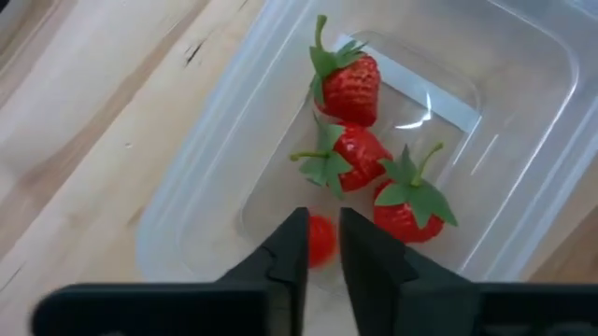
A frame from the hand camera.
To face the tupperware near 523,148 head-on, the hand should translate 10.3 centimeters right and 1.4 centimeters up.
Measured along the approach axis, the fingertips are short of the tupperware near 523,148 by 5.1 centimeters.
